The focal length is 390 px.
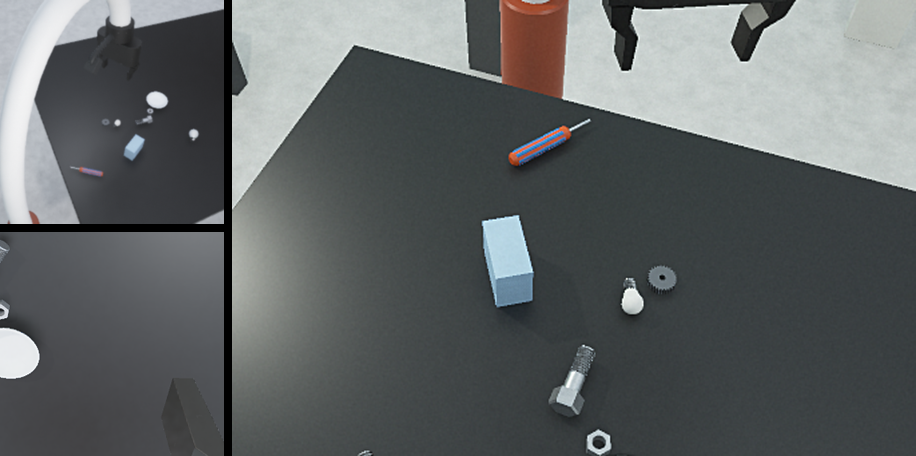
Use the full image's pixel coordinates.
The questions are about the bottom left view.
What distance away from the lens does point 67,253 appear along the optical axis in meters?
0.409

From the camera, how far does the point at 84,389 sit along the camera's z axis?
540 millimetres

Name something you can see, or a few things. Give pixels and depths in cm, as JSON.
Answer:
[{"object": "bowl", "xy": [6, 352], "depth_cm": 48.5}, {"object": "nut", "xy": [3, 306], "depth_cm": 43.3}]

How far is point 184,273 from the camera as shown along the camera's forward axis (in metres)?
0.435

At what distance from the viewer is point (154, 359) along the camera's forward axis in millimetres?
512

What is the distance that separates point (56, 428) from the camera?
0.591 meters

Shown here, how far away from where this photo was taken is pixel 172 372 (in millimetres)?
527

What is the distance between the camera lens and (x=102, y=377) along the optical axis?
1.728 ft
